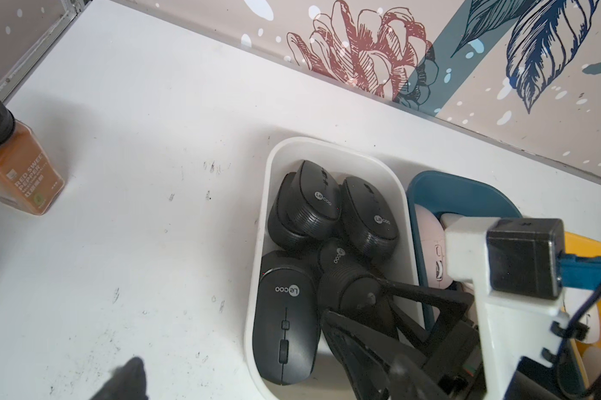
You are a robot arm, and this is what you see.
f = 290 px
Q: Is the black mice seen at (286,321) right of the gripper or left of it?
A: Right
Q: How far is it, along the gripper's heading, from the fingertips to the black mice seen at (286,321)? Round it.
A: 4 in
